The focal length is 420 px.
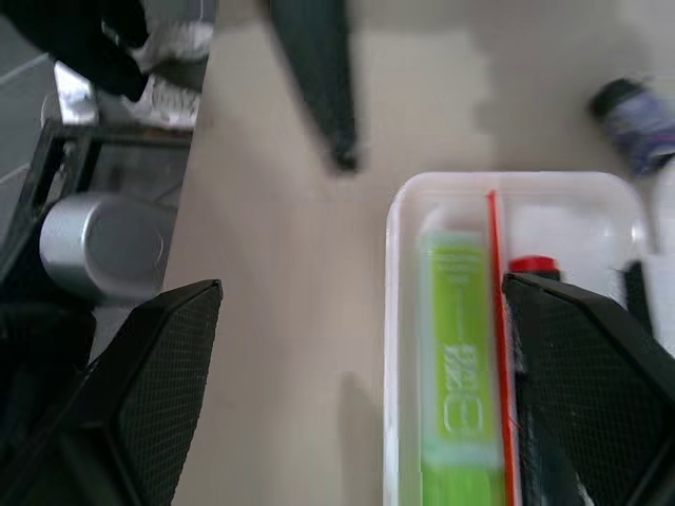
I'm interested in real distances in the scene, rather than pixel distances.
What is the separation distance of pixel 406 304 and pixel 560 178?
72mm

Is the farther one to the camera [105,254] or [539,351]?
[105,254]

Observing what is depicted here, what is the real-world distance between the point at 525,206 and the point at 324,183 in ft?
0.263

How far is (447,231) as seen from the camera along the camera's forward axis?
0.152 metres

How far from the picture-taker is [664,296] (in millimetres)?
134

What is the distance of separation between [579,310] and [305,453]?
115 millimetres

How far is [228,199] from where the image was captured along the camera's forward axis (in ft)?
0.593

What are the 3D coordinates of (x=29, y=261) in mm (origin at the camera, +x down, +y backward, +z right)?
(8, -309, -228)

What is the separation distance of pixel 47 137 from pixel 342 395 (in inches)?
40.15

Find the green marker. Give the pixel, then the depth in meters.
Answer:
(460,358), 0.139 meters

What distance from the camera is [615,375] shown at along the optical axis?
2.53 inches

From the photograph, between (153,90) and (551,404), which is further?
(153,90)

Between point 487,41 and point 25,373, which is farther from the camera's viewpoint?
point 25,373

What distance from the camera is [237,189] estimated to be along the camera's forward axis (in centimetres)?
18.1

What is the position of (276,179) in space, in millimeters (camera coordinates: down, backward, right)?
(-31, -180, -24)

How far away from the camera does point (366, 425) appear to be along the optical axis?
0.499 feet

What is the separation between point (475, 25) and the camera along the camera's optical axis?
18.7 centimetres

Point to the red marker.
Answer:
(534, 266)

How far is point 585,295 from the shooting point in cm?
7.7
